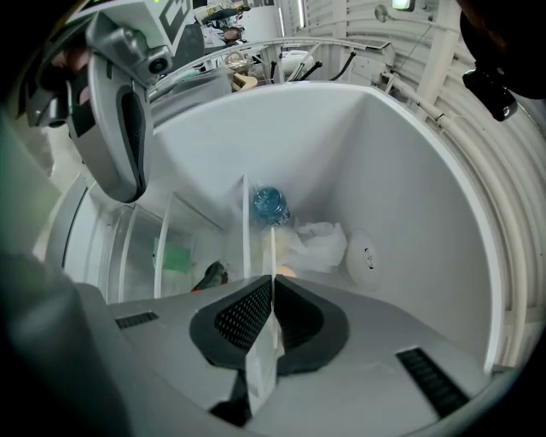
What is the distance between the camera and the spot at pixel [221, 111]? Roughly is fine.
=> About 14 cm from the camera.
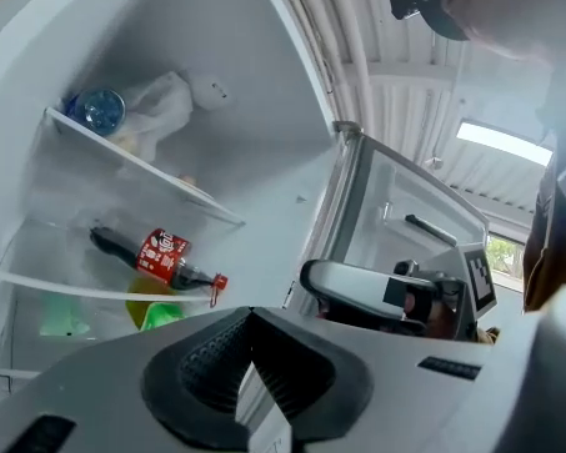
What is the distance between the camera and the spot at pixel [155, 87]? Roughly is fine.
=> About 23 cm from the camera.
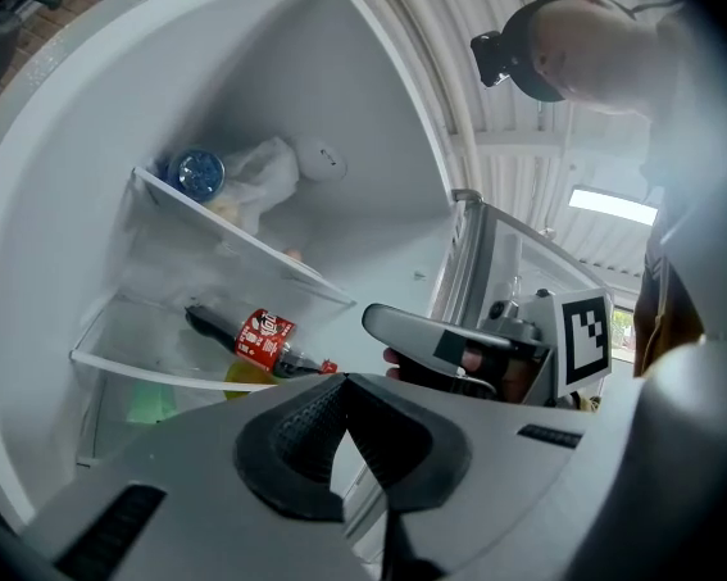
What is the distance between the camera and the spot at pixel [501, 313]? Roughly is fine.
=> About 15 cm from the camera.
